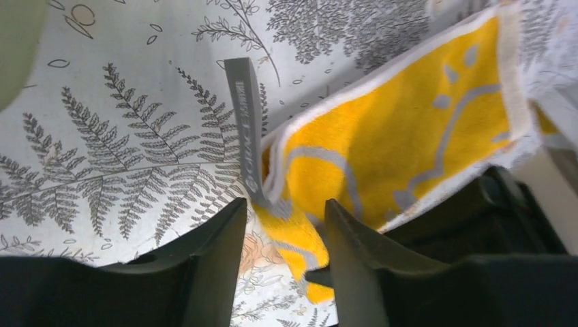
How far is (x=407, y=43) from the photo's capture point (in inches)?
7.72

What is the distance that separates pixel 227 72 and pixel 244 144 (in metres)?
0.041

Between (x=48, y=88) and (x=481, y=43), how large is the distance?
258 mm

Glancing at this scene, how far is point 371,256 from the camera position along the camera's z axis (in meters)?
0.076

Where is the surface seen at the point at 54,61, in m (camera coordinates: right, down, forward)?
(-0.093, -0.041, 0.114)

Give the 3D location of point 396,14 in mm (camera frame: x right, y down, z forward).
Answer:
(66, -94, 181)

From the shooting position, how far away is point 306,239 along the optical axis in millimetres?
173

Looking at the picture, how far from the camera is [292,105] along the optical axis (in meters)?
0.175

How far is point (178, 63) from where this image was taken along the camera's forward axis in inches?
5.34

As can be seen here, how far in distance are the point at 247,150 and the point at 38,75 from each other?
9.7 centimetres

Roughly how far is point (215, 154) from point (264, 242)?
0.083 meters

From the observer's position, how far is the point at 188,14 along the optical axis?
12.9 centimetres

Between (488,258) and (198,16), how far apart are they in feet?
0.460

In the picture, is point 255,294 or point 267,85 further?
point 255,294

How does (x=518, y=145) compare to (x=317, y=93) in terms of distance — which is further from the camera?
(x=518, y=145)

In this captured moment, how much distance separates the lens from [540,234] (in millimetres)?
135

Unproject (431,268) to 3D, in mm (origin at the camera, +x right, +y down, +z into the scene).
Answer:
(30, 22, 62)

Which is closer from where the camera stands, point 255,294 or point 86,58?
point 86,58

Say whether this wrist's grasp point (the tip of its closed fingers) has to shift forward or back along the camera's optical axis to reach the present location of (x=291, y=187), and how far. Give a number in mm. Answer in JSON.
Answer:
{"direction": "forward", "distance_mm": 27}

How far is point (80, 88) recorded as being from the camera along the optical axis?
12.2 centimetres

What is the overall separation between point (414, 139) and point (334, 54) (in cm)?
9.1

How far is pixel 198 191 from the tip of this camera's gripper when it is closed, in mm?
55

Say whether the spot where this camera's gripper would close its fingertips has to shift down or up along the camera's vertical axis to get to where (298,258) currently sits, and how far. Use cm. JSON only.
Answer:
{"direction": "down", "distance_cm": 3.8}

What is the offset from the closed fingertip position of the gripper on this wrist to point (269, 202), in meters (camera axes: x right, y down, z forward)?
(-0.009, 0.001, 0.017)

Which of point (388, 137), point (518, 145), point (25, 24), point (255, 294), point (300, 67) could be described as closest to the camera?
point (25, 24)

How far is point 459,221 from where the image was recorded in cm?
15.2

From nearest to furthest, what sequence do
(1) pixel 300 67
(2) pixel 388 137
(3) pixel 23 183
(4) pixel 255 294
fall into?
(3) pixel 23 183 → (1) pixel 300 67 → (2) pixel 388 137 → (4) pixel 255 294
